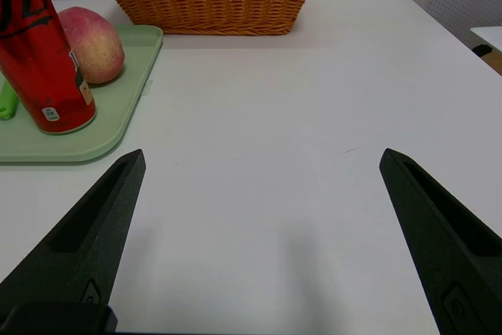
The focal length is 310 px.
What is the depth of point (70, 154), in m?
0.246
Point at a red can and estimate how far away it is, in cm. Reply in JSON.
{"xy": [17, 26], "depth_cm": 20.9}
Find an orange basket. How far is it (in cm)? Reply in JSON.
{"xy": [183, 17], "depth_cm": 41.5}
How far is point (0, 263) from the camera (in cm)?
18.8
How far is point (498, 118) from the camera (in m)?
0.290
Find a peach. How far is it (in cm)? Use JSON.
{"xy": [92, 37], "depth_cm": 29.9}
